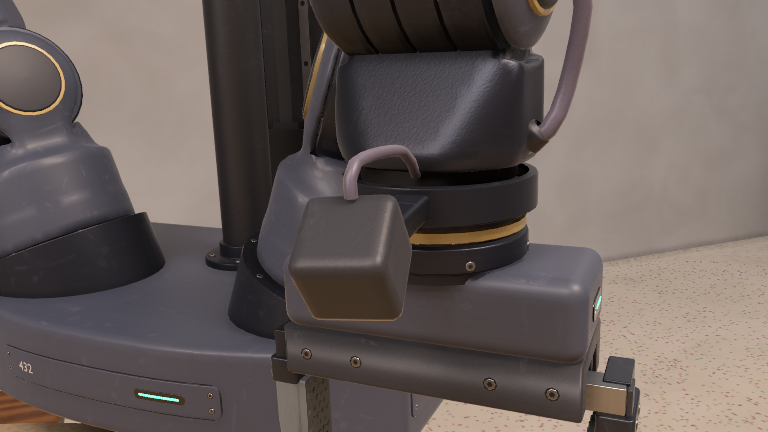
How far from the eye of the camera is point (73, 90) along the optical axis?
64.0cm

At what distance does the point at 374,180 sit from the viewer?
0.749ft

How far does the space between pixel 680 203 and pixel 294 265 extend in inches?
146.07

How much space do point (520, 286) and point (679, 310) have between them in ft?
9.22

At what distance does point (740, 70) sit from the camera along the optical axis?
11.447 feet

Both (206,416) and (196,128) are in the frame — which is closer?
(206,416)

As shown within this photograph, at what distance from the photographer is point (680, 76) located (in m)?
3.36

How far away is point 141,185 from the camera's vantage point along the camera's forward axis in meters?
2.54

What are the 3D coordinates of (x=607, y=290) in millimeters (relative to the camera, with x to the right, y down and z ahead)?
(991, 330, 3011)

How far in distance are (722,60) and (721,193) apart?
2.280 ft

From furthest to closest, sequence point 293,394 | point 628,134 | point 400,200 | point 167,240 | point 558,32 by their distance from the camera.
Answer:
point 628,134
point 558,32
point 167,240
point 293,394
point 400,200

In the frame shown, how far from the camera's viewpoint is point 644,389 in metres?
2.12

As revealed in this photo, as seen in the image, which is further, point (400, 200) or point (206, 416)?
point (206, 416)

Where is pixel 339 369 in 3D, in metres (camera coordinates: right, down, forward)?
(-0.017, 0.057, 0.253)

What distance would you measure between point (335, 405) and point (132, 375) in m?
0.15

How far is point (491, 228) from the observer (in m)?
0.22

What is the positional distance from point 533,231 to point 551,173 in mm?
286

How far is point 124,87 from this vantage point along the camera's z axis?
2454 mm

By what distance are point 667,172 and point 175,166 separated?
94.32 inches

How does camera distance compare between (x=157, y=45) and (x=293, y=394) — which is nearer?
(x=293, y=394)

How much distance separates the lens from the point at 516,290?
21.7 cm

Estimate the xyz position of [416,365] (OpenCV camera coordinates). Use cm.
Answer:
(1.1, 5.3, 23.9)

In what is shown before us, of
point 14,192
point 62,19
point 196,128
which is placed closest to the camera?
point 14,192
